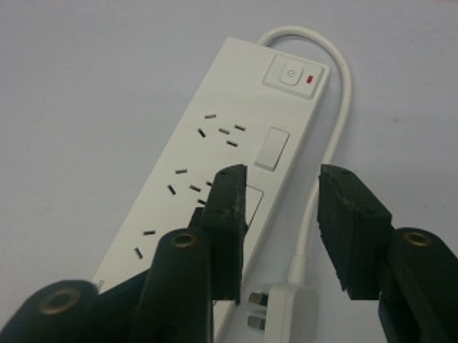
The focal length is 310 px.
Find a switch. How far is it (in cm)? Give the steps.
Location: (272, 147)
Endpoints: (263, 168), (280, 130)
Size in the image = sqrt((280 - 263)**2 + (168 - 130)**2) = 42 px
Physical size ~ 2.9 cm
Distance from the camera = focal length * physical size / size in the image = 310 * 2.9 / 42 = 21.4 cm
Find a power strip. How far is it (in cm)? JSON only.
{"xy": [244, 123], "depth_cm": 21.4}
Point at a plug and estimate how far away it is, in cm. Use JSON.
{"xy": [288, 323], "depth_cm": 16.0}
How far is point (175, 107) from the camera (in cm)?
25.2
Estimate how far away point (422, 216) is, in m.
0.207
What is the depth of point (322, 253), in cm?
20.6
